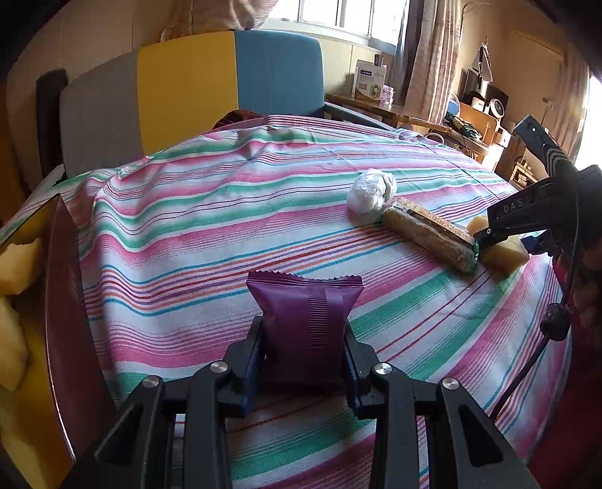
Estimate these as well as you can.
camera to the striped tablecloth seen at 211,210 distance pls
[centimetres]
20.3 cm
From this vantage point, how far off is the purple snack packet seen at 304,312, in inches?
3.9 in
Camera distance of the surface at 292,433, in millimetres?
86 mm
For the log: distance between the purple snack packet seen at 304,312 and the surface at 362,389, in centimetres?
4.1 cm
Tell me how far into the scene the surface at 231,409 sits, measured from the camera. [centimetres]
6.3 cm
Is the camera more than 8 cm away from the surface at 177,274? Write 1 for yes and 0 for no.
1
